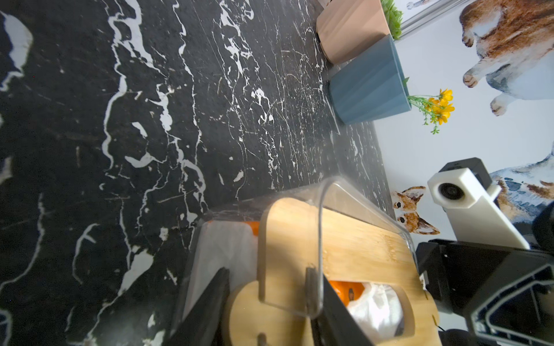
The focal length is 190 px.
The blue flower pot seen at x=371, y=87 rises 119 mm from the tabletop.
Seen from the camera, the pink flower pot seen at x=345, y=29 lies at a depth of 380 mm.
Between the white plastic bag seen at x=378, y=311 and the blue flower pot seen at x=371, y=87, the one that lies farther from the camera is the blue flower pot.
